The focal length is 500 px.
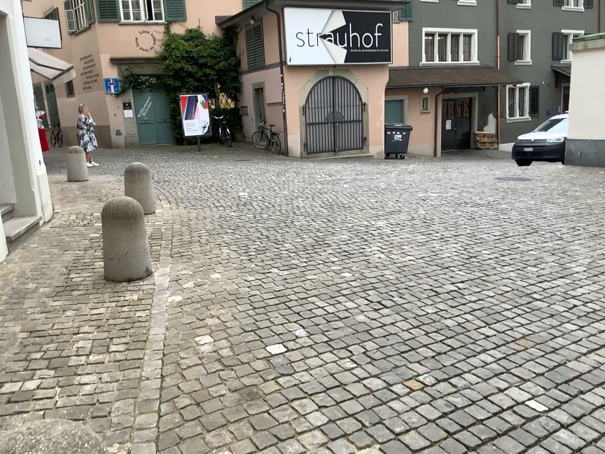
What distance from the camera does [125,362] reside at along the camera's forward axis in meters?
2.86

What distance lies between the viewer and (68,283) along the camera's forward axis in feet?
13.5

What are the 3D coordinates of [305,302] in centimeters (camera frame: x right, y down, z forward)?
(5, 55, 367)

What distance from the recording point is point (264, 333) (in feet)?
10.4

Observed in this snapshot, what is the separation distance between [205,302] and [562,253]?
11.6ft

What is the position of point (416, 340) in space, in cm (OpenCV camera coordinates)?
(73, 70, 310)

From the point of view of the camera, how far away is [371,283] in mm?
4062

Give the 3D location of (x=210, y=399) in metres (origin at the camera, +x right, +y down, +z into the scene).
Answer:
(-0.43, 0.85, 2.47)

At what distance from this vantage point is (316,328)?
325 cm

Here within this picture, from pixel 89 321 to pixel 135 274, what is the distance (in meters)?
0.88

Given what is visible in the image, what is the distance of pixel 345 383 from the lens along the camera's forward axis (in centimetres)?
262

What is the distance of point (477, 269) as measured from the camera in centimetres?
444

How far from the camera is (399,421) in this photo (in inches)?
91.0

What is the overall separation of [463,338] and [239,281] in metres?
1.81

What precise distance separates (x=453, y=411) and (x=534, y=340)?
1.06 metres

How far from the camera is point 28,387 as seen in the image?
8.52ft

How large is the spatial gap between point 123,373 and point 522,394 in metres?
2.09

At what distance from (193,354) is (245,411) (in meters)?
0.66
